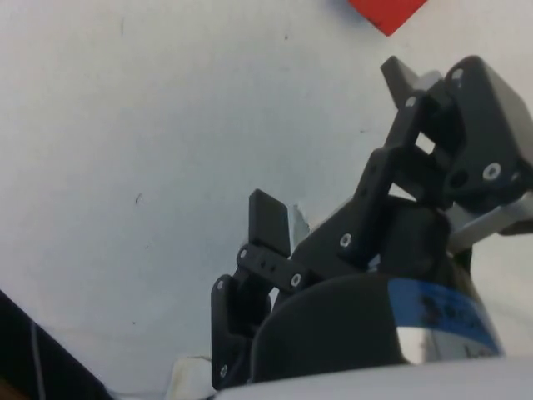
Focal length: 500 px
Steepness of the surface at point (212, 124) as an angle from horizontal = 0 deg
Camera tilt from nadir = 41 deg
